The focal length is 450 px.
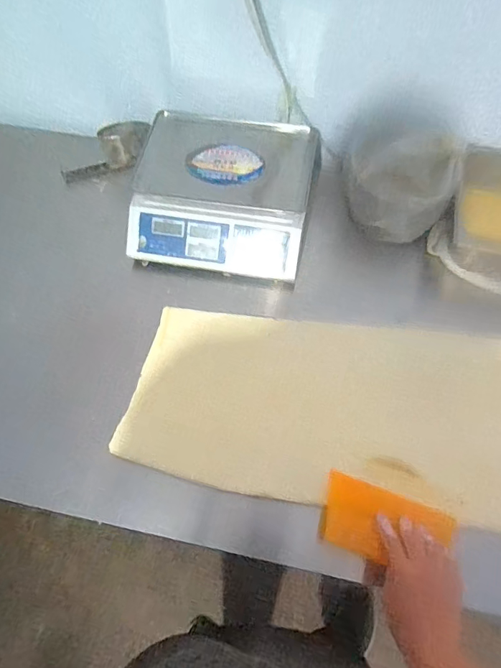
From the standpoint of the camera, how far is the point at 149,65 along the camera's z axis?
94.4cm

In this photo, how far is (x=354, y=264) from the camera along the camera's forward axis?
3.266 ft

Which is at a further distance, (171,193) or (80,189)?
(80,189)

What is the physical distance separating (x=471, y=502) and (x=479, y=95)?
0.800 meters

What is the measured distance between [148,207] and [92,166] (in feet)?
0.845

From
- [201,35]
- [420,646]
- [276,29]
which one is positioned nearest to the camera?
[420,646]

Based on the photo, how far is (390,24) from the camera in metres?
0.841

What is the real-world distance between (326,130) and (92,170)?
20.80 inches

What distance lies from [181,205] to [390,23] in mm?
521

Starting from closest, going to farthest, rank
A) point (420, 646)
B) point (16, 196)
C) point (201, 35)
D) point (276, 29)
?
1. point (420, 646)
2. point (276, 29)
3. point (201, 35)
4. point (16, 196)

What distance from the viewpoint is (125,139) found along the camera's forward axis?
980mm

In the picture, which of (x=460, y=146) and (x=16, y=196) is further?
(x=16, y=196)

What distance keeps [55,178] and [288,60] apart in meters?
0.562

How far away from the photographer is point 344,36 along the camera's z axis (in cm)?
84.4

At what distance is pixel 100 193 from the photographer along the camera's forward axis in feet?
3.370

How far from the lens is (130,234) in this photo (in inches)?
34.24

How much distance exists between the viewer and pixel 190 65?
0.922m

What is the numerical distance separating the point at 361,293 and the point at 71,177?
705mm

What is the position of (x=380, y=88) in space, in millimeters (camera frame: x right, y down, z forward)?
(267, -504, 917)

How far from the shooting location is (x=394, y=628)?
0.550 m

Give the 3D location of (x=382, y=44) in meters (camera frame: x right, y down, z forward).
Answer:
(0.255, -0.557, 0.859)

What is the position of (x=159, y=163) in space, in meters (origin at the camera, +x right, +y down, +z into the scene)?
(-0.178, -0.335, 0.875)
